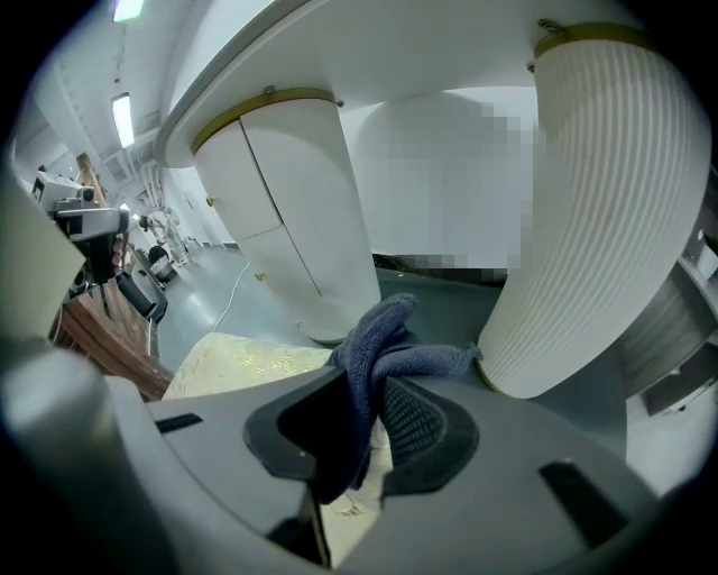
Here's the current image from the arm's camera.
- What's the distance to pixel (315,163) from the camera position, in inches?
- 11.8 in.
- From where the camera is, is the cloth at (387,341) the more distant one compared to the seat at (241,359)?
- No.
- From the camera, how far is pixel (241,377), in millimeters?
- 142 mm.
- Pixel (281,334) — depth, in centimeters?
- 78.0 cm.
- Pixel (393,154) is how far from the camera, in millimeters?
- 513 mm.
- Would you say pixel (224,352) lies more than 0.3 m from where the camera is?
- No.
